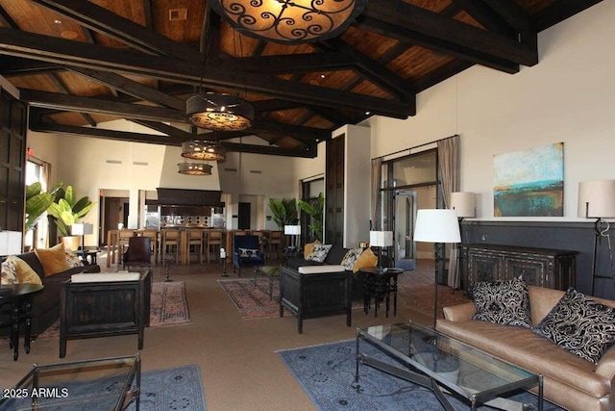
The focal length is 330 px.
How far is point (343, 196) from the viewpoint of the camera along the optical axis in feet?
28.9

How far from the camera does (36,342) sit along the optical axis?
3561mm

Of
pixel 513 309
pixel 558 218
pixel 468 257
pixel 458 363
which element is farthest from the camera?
pixel 468 257

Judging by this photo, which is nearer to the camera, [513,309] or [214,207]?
[513,309]

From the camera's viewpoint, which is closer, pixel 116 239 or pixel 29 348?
pixel 29 348

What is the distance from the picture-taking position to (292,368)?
119 inches

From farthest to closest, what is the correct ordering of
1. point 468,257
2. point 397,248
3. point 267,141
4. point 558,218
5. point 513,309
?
point 267,141 > point 397,248 > point 468,257 > point 558,218 > point 513,309

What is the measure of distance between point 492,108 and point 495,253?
2451 mm

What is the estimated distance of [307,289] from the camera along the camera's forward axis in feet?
13.2

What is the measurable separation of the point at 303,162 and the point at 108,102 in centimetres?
696

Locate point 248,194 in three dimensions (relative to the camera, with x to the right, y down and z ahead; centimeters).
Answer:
(-246, -44, 1364)

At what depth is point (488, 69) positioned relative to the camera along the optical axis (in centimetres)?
559

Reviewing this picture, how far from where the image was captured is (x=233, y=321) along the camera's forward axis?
4371 mm

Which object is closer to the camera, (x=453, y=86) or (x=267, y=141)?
(x=453, y=86)

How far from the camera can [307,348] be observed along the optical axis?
3.47 m

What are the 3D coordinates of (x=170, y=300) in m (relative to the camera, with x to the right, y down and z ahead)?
(-2.25, 1.57, 5.40)

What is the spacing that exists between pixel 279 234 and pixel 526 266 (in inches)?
314

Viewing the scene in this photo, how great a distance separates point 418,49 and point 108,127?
10221 mm

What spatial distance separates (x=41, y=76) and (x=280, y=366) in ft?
24.6

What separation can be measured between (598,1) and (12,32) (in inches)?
303

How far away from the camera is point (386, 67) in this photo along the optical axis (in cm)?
685

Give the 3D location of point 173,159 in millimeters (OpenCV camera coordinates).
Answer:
(-4932, -1697, 12062)

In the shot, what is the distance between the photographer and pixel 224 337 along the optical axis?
3.79m
